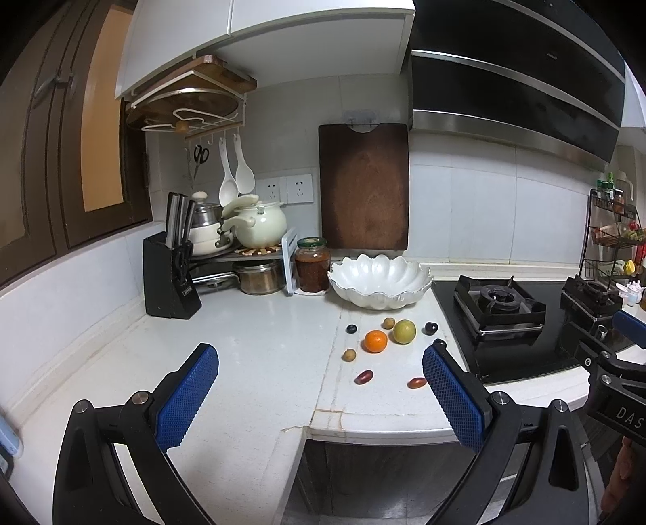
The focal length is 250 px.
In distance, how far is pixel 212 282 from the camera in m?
0.717

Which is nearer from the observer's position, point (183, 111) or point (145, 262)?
point (183, 111)

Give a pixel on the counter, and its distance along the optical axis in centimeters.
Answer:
(258, 355), 46.3 centimeters

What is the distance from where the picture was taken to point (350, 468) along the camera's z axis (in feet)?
1.150

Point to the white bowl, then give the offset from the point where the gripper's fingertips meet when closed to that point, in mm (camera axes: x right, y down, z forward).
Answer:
[379, 283], offset (178, -7, 600)

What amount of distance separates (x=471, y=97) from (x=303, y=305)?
733mm

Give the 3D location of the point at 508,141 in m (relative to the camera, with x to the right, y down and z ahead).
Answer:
(0.593, -0.417, 0.524)

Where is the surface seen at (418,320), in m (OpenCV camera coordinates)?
(0.228, 0.108, 0.540)

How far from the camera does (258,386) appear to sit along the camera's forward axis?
384 millimetres

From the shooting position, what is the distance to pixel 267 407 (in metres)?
0.339

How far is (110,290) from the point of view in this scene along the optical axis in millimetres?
508

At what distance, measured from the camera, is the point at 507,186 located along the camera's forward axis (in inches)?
24.13

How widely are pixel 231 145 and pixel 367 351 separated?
68.2 centimetres

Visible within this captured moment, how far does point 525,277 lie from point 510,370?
0.566 metres

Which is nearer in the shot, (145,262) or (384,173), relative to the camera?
(145,262)

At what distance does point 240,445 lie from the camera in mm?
270

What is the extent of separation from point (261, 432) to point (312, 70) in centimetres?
86.3

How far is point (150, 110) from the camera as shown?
15.63 inches

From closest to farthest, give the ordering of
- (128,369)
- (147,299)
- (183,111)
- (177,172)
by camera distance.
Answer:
(128,369), (183,111), (147,299), (177,172)
